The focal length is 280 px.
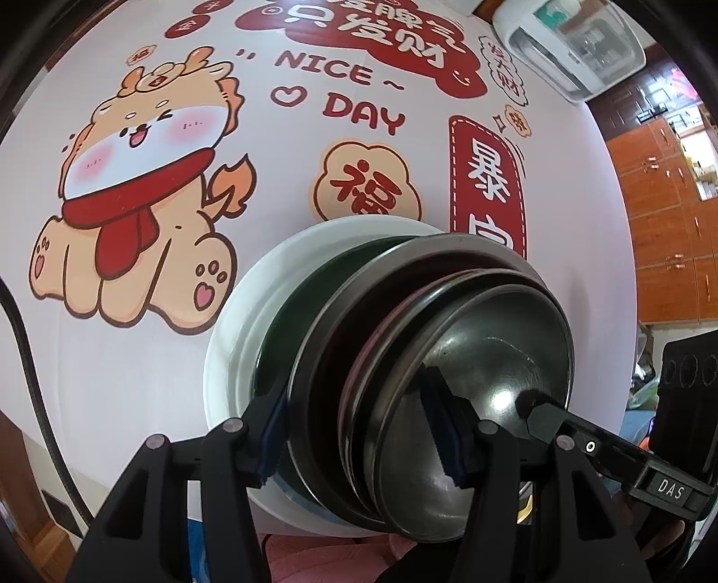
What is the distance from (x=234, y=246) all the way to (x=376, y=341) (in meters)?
0.12

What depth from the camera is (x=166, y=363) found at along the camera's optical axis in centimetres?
14.2

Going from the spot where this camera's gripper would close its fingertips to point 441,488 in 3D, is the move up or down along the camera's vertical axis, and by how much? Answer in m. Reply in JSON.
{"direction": "down", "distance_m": 0.048}

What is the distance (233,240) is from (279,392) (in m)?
0.11

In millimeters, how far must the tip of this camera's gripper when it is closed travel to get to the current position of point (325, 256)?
70

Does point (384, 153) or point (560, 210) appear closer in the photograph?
point (384, 153)

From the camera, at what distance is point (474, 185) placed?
0.22 metres

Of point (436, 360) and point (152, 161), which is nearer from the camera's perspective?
point (436, 360)

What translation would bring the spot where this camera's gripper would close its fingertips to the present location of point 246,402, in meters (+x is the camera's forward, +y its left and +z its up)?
(0.006, 0.061, -0.019)

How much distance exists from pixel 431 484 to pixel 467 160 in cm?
25.7

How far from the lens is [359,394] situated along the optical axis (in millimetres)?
85

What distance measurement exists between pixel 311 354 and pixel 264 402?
2.5cm

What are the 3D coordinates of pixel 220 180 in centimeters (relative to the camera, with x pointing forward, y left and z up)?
(15.8, 9.4, 8.5)

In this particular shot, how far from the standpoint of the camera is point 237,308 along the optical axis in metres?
0.14

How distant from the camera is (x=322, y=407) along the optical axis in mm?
99

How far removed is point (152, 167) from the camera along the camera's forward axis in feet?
0.47

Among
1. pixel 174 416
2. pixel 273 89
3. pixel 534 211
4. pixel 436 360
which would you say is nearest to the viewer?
pixel 436 360

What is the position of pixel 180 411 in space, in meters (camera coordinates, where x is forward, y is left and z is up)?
(0.142, 0.114, -0.069)

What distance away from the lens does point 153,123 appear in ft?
0.46

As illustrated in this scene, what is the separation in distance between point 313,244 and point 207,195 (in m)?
0.08

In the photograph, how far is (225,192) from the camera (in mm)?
159

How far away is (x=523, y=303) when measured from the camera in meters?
0.11

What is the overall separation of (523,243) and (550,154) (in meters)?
0.19

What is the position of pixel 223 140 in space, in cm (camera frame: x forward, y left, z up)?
(16.0, 9.9, 12.1)

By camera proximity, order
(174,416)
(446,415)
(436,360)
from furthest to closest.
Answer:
(174,416) > (436,360) > (446,415)

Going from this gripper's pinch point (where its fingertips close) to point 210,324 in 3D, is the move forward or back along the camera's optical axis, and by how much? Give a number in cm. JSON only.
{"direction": "forward", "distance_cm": 2.2}
